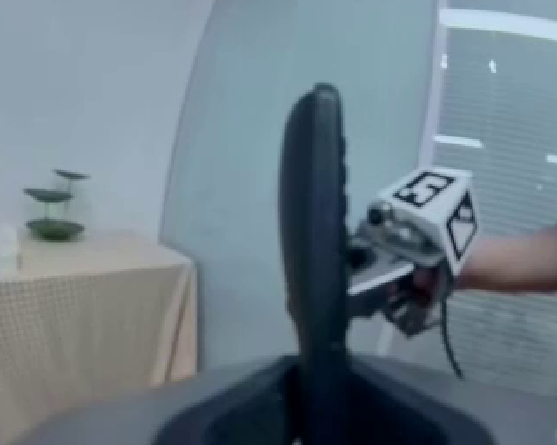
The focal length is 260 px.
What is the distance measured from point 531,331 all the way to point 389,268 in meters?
0.695

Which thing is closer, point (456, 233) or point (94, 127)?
point (456, 233)

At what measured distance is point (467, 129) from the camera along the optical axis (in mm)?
589

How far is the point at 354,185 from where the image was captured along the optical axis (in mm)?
775

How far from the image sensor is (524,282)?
8.44 inches

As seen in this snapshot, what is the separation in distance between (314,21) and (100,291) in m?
1.200

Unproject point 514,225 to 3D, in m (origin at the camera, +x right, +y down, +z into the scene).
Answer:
(0.610, 0.005, 0.524)

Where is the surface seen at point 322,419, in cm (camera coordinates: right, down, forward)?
(1.3, 6.6, 7.4)

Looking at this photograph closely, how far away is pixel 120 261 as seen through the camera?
86.9cm

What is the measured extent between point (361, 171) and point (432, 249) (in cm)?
61.6

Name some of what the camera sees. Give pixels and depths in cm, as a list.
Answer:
- remote (315,303): 8.0 cm

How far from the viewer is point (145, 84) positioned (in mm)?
1248

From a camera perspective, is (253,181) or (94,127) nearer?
(253,181)

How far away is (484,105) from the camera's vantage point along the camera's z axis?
1.840ft

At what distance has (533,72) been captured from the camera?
47.9cm

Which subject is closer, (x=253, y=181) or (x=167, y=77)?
(x=253, y=181)

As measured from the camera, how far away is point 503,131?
1.760 feet

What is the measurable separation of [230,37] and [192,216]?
836 mm
